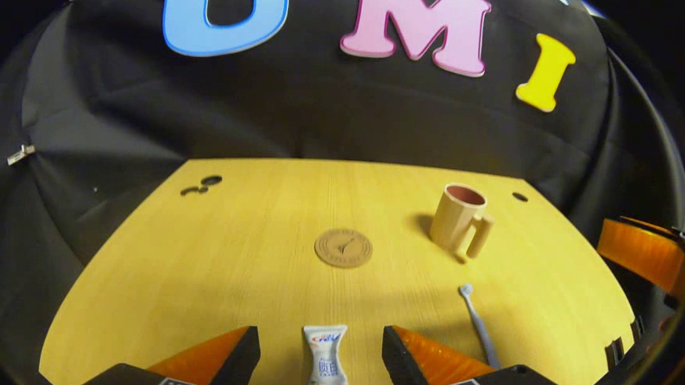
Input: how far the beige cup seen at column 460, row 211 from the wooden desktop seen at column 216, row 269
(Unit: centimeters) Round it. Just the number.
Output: 38
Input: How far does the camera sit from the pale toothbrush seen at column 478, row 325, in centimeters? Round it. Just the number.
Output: 25
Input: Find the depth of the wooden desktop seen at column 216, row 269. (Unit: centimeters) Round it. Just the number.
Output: 32
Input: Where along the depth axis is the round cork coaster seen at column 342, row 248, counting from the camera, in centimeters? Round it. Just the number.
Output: 39
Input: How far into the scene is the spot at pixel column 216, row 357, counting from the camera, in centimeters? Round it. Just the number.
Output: 8
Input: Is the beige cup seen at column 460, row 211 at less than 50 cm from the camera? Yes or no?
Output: yes
